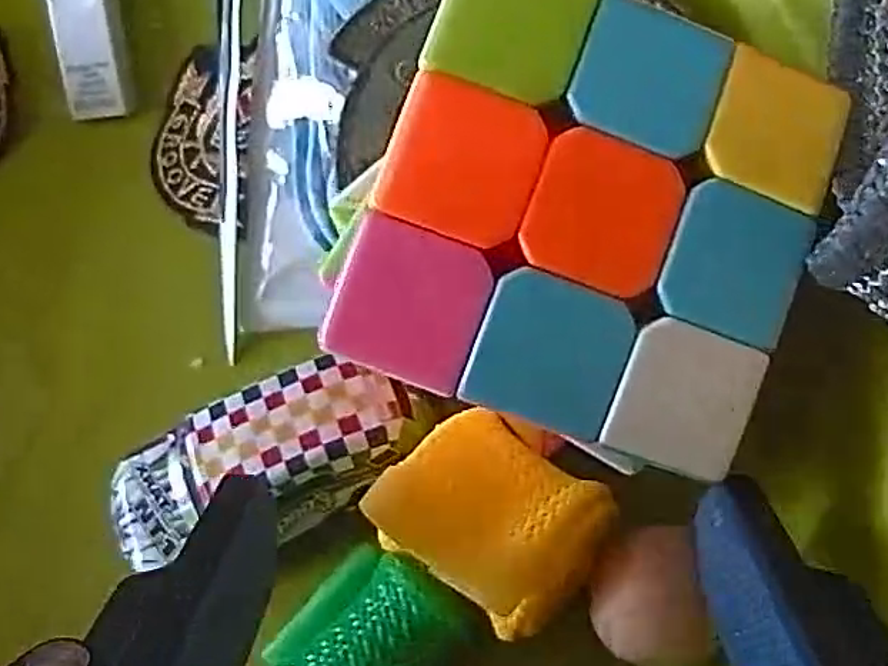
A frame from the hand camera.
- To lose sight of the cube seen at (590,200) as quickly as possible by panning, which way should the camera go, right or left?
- Left.
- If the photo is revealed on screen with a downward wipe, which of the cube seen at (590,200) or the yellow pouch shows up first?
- The cube.
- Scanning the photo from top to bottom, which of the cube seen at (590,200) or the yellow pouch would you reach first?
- The cube.
